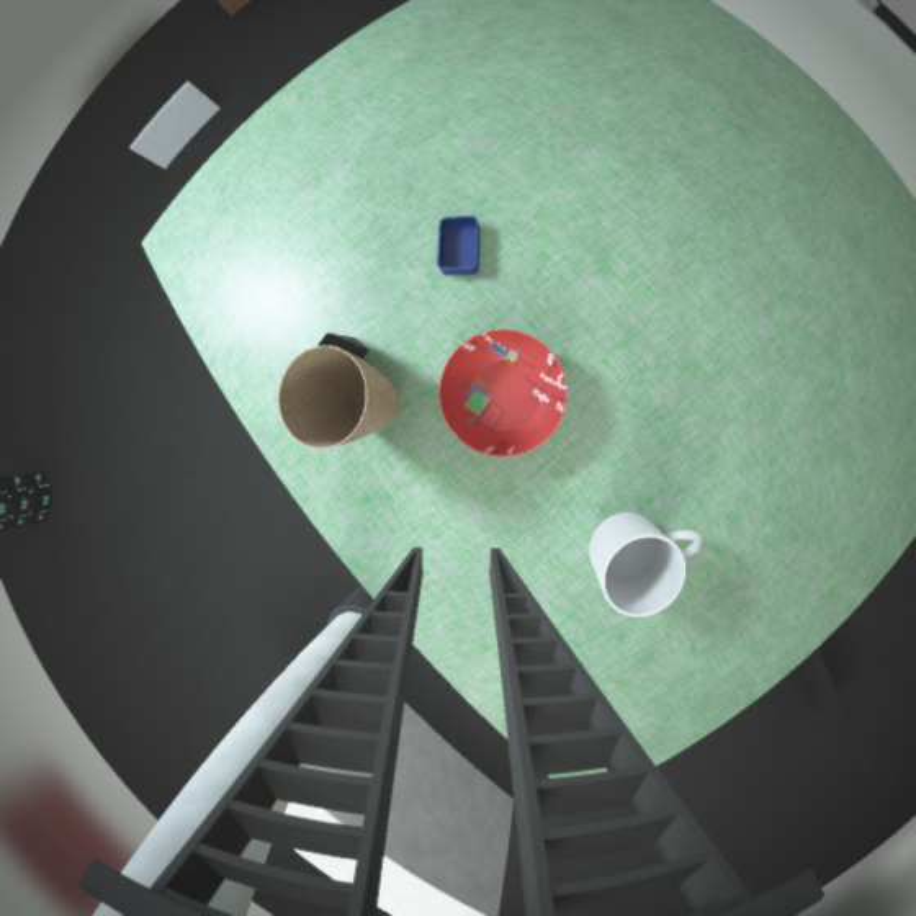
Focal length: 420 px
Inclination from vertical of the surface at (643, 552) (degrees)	90°
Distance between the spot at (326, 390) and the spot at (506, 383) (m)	0.209 metres
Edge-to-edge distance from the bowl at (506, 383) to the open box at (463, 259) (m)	0.089 metres
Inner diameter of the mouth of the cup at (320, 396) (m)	0.094 metres
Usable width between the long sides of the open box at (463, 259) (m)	0.043 metres
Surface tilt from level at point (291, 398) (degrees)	87°
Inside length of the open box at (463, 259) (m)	0.068 metres
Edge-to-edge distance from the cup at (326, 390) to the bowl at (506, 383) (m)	0.052 metres
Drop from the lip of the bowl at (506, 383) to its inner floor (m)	0.044 metres
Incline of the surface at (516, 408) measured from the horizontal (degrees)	0°
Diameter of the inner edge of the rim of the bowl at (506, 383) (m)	0.136 metres
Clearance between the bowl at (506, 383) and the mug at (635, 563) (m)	0.123 metres
